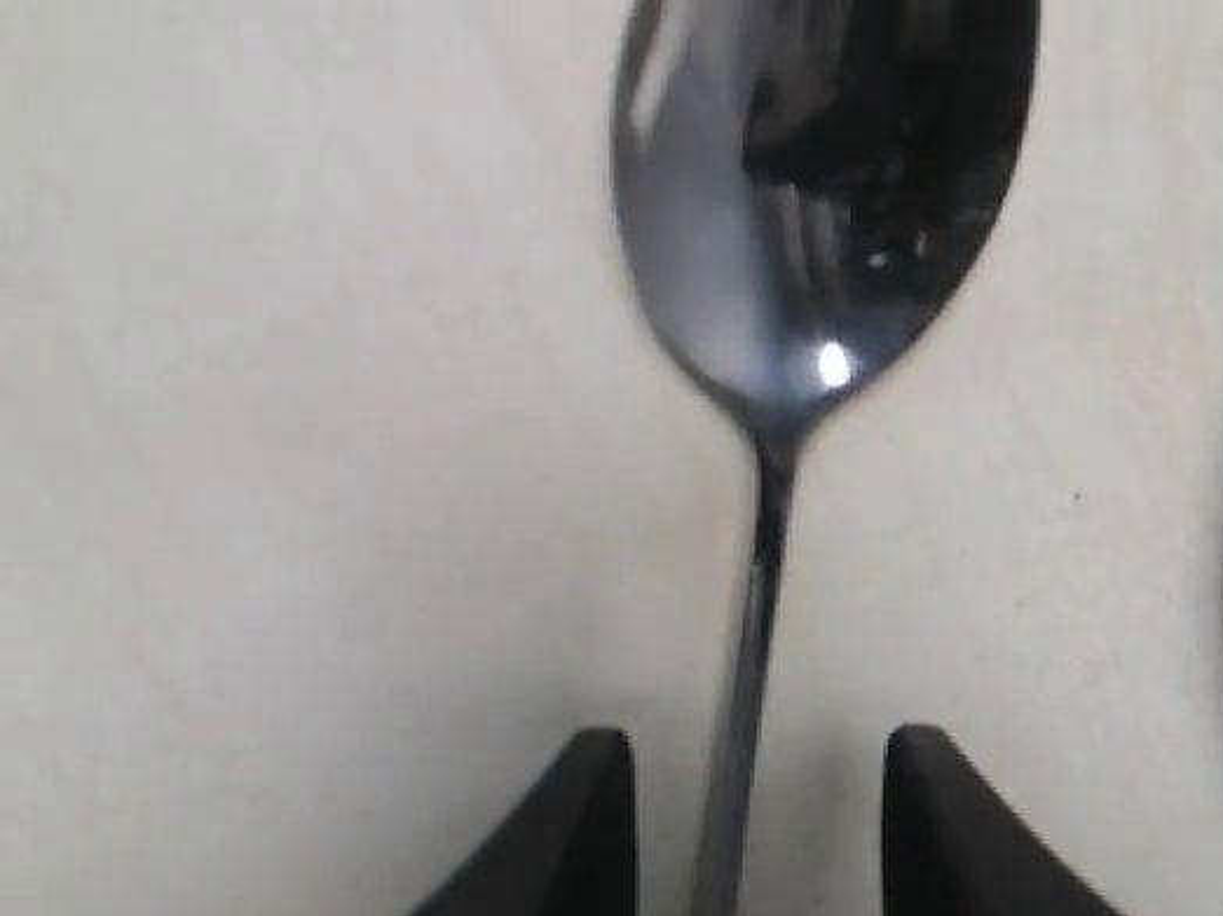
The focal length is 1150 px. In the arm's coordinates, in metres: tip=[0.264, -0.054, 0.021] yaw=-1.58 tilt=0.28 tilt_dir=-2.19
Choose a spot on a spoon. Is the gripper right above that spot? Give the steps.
Spoon: pixel (814, 151)
Going straight down, the gripper lands at: (716, 681)
Offset right in the image ≈ 0.009 m
Offset up in the image ≈ 0.062 m
Image right, in the arm's axes = (cos(yaw), sin(yaw)) = (cos(-1.58), sin(-1.58)) = (-0.009, -1.000)
Image up, in the arm's axes = (-sin(yaw), cos(yaw)) = (1.000, -0.009)
Move = offset right * image right + offset up * image up = 0.009 * (-0.009, -1.000) + 0.062 * (1.000, -0.009) = (0.062, -0.010) m
Goal = tip + move = (0.264, -0.054) + (0.062, -0.010) = (0.326, -0.064) m
Length of the move = sqrt(0.062^2 + (-0.010)^2) = 0.063 m
Lined up (within 0.02 m)? 0.063 >= 0.02, so no
